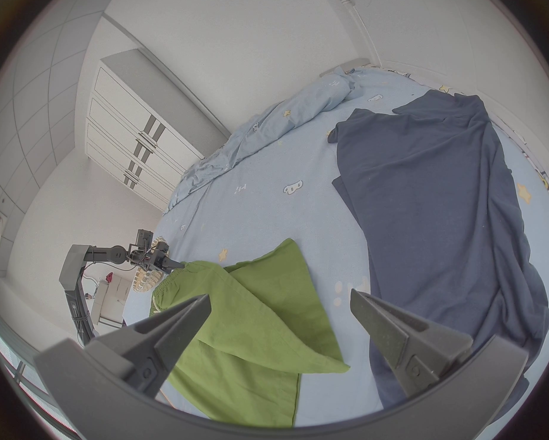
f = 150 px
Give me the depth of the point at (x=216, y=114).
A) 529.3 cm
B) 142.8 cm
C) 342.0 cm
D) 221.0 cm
B) 142.8 cm
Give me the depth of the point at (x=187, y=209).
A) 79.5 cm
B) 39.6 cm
A) 79.5 cm
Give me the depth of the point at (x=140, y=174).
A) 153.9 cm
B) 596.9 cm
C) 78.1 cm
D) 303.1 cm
A) 153.9 cm
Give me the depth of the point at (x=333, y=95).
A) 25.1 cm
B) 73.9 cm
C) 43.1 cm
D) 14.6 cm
C) 43.1 cm
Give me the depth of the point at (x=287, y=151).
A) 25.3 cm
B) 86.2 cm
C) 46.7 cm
C) 46.7 cm
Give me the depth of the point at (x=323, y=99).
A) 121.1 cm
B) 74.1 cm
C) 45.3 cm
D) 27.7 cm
C) 45.3 cm
